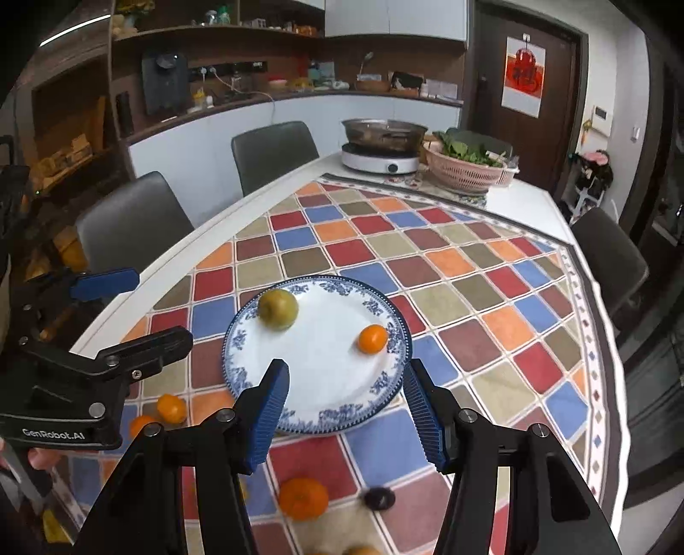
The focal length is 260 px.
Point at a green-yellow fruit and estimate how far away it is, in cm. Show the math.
Position in the image: (278, 308)
Edge pixels: (277, 288), (277, 331)
Span in pixels = 331 - 288 = 43 px
Actual span ≈ 5.1 cm
Distance = focal length · actual span / span in pixels = 260 · 5.1 / 43 = 30.8 cm
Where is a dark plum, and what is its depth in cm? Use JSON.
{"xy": [378, 498], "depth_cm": 16.5}
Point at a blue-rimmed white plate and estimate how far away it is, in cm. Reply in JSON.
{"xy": [325, 363], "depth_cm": 28.3}
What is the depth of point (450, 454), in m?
0.065
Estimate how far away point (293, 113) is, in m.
1.244
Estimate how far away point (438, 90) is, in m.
1.432
